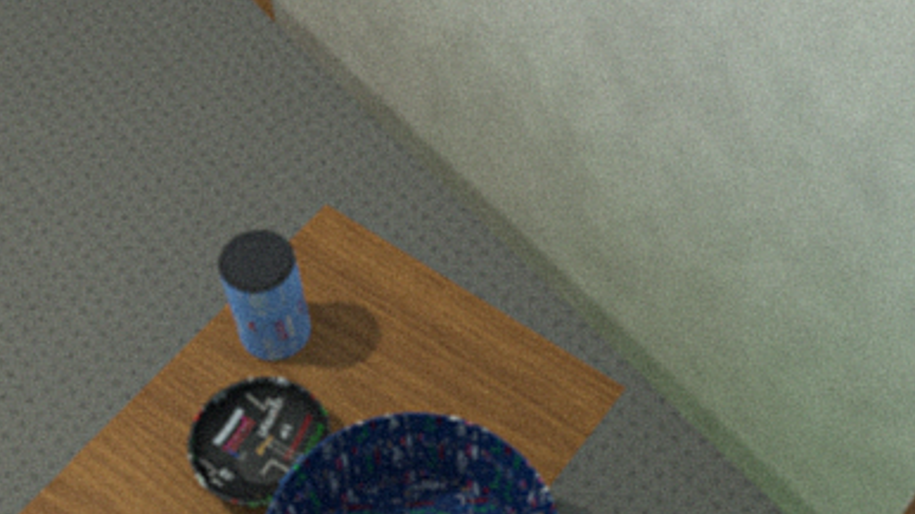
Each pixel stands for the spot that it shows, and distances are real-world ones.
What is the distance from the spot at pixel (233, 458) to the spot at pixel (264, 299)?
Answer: Approximately 5.8 inches
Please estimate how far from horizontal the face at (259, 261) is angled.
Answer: Approximately 0 deg
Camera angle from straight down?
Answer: Approximately 35 deg
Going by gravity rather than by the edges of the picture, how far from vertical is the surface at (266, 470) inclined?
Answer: Approximately 89 deg
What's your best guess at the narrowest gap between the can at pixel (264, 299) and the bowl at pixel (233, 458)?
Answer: Approximately 1.4 inches
